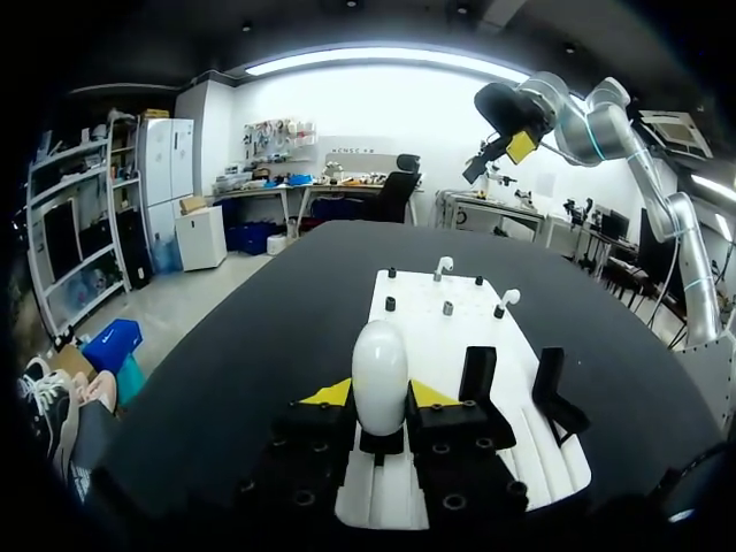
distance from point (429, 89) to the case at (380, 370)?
roughly 340.4 centimetres

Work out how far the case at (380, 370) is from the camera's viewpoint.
Estimated at 9.4 centimetres.

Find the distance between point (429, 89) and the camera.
Point (429, 89) sits about 225.5 centimetres away.

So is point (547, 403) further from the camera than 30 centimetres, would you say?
no

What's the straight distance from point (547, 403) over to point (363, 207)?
roughly 220.0 centimetres

